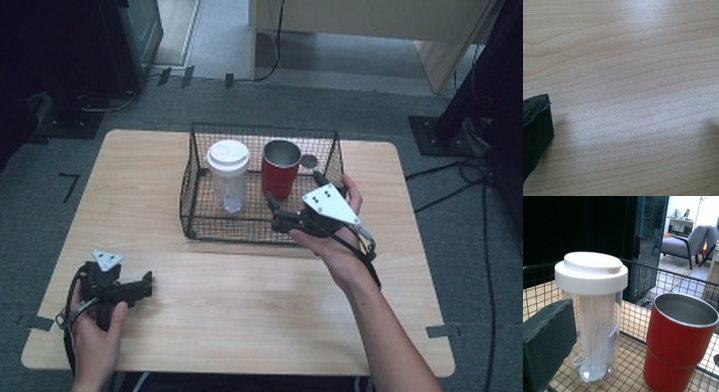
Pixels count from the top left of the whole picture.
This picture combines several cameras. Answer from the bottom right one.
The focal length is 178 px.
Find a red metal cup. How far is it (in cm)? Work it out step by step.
Location: (681, 339)
Edge pixels: (646, 338), (705, 350)
Span in pixels = √((705 − 646)² + (350 − 338)²) = 60 px
Real span ≈ 7.4 cm
Depth = focal length × real span / span in pixels = 178 × 7.4 / 60 = 22.0 cm
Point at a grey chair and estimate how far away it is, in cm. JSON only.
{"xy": [686, 243], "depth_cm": 318.6}
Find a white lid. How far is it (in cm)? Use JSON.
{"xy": [591, 276], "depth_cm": 18.5}
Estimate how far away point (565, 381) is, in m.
0.27
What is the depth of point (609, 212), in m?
1.29
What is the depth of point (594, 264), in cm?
19.1
